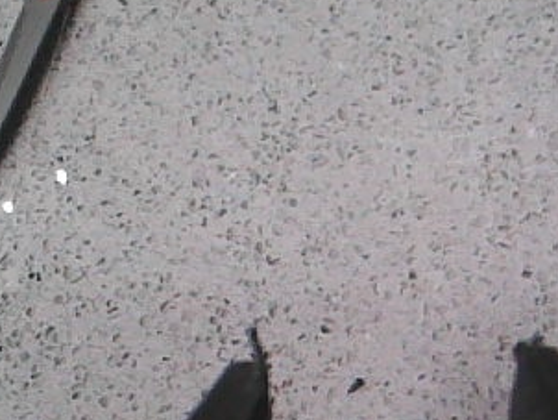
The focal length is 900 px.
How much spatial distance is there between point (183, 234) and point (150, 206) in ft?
0.048

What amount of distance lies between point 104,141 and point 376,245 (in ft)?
0.307

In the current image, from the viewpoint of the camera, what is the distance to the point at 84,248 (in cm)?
27.4

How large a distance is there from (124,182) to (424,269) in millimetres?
96

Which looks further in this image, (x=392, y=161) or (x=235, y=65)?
(x=235, y=65)

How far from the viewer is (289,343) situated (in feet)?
0.803

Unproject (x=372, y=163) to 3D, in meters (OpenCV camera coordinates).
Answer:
(0.027, -0.013, 0.258)

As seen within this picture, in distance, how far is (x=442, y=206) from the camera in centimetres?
24.7

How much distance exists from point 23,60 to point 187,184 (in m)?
0.071

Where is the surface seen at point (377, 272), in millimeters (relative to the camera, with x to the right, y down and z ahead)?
(27, 17, 245)

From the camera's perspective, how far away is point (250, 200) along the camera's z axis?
0.867 ft

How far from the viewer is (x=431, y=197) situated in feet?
0.816

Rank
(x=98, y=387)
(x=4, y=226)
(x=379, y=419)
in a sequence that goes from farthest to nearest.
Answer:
1. (x=4, y=226)
2. (x=98, y=387)
3. (x=379, y=419)

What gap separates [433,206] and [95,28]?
0.131 meters

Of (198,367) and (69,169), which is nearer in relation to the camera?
(198,367)

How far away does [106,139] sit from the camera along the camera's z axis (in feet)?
0.940

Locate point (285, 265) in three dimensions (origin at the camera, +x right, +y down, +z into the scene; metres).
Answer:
(0.002, 0.015, 0.254)

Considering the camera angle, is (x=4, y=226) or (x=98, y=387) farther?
(x=4, y=226)

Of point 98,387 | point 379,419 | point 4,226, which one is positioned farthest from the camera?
point 4,226

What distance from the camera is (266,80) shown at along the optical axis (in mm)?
279

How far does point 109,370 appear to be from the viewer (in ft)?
0.842

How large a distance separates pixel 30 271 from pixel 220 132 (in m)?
0.068

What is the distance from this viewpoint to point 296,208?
25.9 centimetres
